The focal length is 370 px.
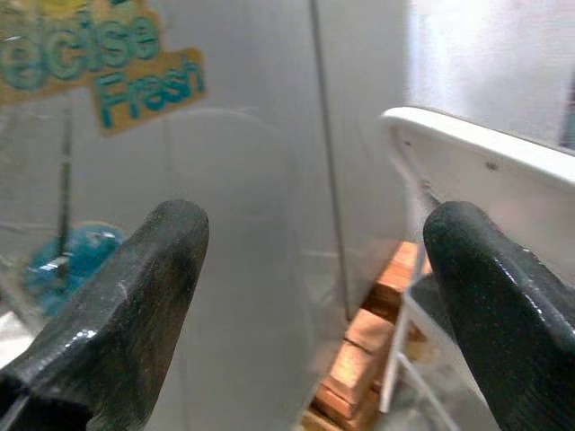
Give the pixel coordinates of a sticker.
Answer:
(99, 64)

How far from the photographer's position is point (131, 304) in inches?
2.43

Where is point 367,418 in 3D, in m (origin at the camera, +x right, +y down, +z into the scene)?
(0.173, 0.452, 0.789)

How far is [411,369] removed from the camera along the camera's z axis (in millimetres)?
759

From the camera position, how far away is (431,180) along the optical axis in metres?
0.464

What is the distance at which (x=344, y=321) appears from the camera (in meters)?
0.810

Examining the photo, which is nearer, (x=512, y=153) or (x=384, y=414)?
(x=512, y=153)

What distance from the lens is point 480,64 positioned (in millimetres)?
756

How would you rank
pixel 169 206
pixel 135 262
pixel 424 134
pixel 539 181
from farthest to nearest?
pixel 424 134 > pixel 539 181 > pixel 169 206 > pixel 135 262

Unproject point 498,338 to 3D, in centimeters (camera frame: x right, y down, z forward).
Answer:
(4.1, 2.5, 7.1)

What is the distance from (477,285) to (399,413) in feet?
3.024

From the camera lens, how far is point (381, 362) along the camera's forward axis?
78.3 centimetres

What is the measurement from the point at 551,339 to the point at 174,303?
0.070m

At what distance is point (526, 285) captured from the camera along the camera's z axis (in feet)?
0.214

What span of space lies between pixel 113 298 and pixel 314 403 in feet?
2.939

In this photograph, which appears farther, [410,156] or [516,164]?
[410,156]

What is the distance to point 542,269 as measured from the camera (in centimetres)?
6.9

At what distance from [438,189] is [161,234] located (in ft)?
1.459
